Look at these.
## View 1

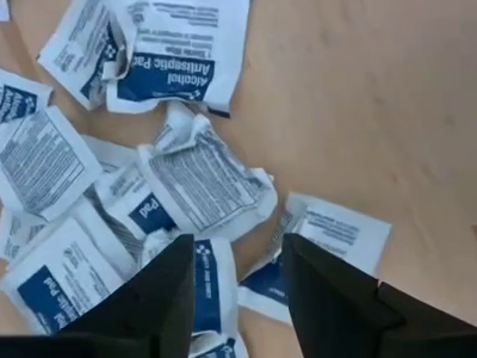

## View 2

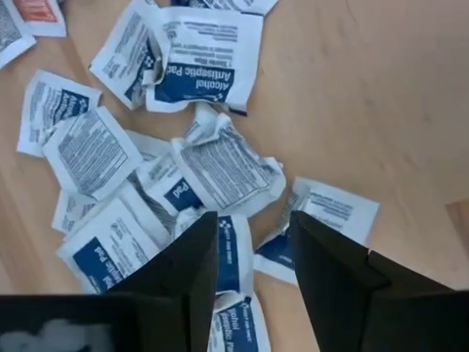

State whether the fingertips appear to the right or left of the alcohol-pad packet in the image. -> Right.
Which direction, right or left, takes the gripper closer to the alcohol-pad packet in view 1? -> Left.
